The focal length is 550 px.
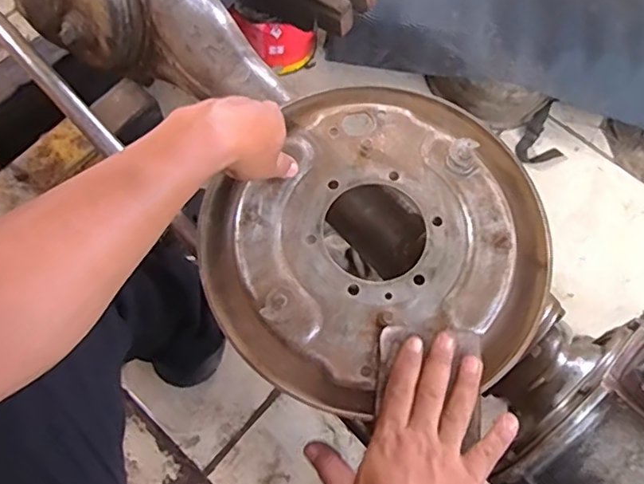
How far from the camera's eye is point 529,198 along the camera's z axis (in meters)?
0.513

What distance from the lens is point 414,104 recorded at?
0.543 m

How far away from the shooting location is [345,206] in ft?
1.731

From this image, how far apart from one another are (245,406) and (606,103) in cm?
73.3

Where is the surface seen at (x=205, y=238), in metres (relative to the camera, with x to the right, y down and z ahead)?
(-0.103, -0.004, 0.487)

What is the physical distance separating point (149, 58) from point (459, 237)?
1.306 feet

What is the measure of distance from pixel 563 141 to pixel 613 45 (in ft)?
0.552

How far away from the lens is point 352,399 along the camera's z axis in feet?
1.504

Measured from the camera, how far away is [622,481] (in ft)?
1.436

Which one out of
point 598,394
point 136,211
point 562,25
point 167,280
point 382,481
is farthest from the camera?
point 562,25

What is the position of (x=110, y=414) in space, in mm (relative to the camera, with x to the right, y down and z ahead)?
(-158, 126, 417)

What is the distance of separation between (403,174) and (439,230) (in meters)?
0.061

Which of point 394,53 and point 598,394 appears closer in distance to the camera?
point 598,394

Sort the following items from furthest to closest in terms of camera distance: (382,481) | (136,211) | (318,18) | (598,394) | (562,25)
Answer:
(562,25)
(318,18)
(598,394)
(382,481)
(136,211)

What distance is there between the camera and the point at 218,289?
472mm

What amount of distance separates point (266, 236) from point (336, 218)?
8.3 cm

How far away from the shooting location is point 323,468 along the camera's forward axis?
0.435 m

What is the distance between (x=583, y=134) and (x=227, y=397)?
73.6 cm

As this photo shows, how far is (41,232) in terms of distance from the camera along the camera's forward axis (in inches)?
12.52

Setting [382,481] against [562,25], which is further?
[562,25]

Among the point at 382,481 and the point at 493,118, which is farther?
the point at 493,118

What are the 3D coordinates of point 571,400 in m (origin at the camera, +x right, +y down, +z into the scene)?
(0.197, 0.124, 0.451)

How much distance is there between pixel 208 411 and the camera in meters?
0.776
